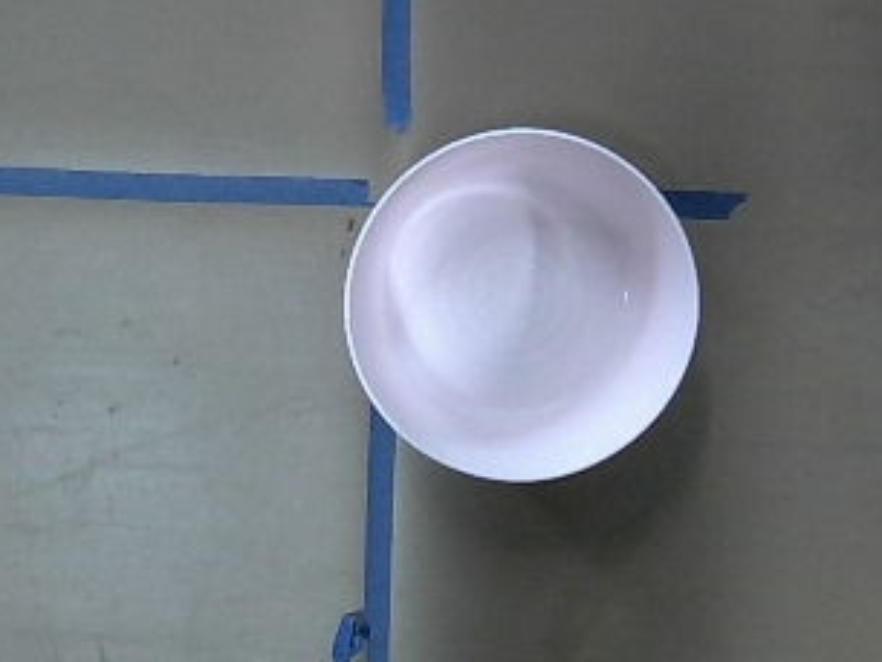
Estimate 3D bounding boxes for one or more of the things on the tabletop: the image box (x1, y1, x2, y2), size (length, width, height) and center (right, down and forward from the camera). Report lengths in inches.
1. white bowl: [344, 127, 700, 483]; [4.6, 4.5, 1.7]; [1.0, -0.4, 18.6] in

